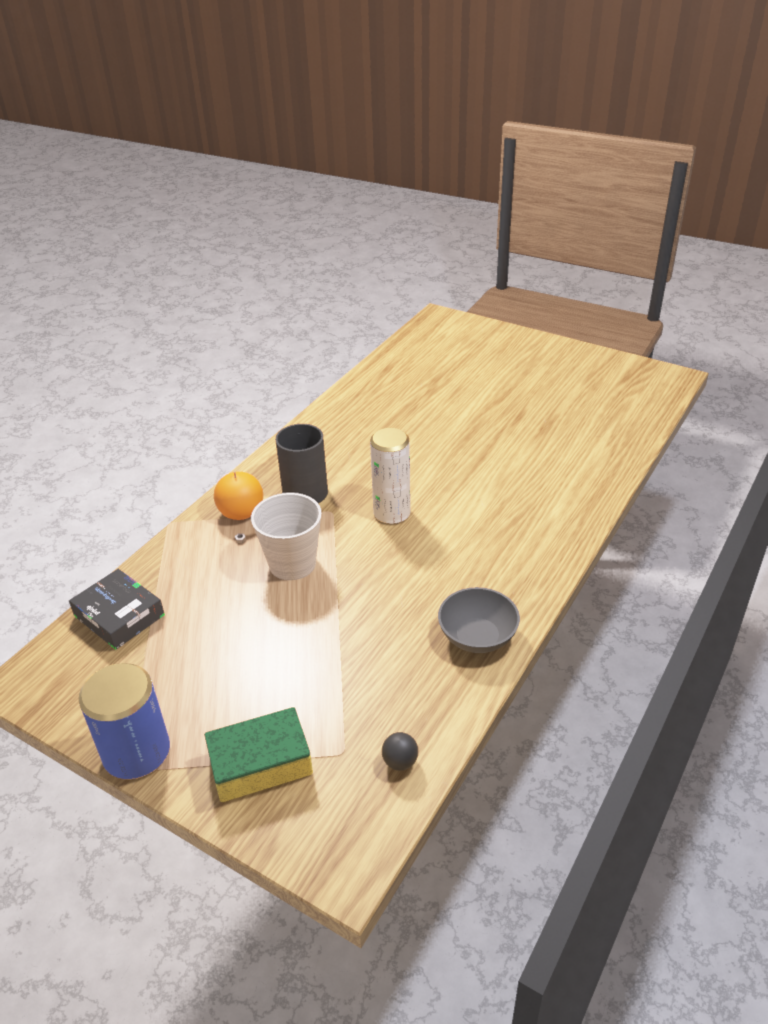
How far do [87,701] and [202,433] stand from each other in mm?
1750

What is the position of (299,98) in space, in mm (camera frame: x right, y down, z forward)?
(-377, -1847, 4008)

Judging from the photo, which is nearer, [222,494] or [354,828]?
[354,828]

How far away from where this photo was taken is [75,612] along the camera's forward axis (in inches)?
44.73

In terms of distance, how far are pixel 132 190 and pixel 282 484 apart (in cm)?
328.9

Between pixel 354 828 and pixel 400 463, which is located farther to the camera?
pixel 400 463

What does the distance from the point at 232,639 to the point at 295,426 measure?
1.112ft

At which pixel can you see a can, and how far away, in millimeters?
[390,475], 1210 millimeters

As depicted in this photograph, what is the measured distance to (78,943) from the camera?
4.845ft

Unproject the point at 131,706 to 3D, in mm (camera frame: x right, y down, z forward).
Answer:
(-253, 195, 899)

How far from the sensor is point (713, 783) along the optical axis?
167.0 centimetres

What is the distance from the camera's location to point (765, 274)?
3.260m

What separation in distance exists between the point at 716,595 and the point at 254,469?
705 mm

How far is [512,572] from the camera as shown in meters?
1.189

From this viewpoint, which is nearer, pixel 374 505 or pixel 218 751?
pixel 218 751

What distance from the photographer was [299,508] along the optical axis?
119.7 centimetres

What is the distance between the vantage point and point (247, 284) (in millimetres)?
3321

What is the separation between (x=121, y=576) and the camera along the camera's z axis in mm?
1160
